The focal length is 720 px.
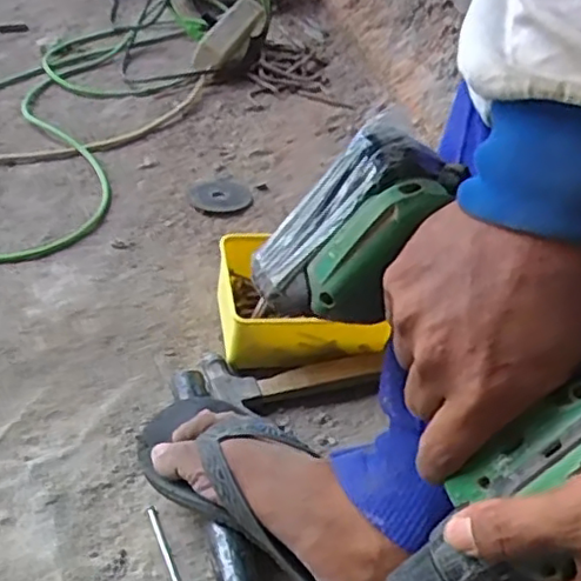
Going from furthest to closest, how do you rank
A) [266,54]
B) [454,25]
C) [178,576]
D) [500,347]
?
[266,54] > [454,25] > [178,576] > [500,347]

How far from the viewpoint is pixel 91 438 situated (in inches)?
23.48

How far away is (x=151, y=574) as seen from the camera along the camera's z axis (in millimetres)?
511

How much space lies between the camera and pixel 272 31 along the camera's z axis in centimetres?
122.5

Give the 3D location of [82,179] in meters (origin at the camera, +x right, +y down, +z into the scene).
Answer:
(-0.255, -0.136, 0.874)

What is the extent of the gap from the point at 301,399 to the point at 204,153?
1.365 ft

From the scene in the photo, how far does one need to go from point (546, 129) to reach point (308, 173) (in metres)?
0.61

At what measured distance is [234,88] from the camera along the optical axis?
3.526ft

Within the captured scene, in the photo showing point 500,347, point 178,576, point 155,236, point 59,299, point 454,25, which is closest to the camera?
point 500,347

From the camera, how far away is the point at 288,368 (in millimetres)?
663

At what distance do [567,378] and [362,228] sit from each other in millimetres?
121

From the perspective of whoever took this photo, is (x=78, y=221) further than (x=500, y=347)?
Yes

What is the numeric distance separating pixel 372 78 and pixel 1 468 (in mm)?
770

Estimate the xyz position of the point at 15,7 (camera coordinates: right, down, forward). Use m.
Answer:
(-0.474, -0.488, 1.228)

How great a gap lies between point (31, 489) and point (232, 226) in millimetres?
383

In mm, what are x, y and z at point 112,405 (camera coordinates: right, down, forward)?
(-157, 101, 623)

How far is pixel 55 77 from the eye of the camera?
3.486ft

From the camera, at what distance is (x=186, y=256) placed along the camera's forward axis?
2.534 ft

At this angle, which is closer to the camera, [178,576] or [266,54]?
[178,576]

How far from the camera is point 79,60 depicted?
1115 millimetres

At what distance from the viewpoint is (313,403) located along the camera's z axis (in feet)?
2.11

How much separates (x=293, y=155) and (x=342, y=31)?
1.201 ft

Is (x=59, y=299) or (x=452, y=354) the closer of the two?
(x=452, y=354)
